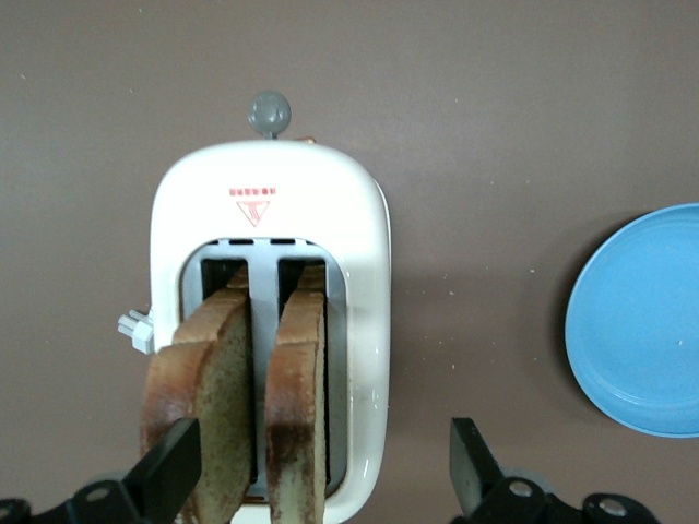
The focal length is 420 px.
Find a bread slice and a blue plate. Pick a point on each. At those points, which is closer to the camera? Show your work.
Bread slice: pixel (200, 376), depth ≈ 16.5 cm
Blue plate: pixel (631, 319), depth ≈ 36.2 cm
Compare the depths: 16.5 < 36.2
Answer: bread slice
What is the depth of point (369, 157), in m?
0.36
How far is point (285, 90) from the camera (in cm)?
36.0
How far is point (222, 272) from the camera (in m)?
0.24
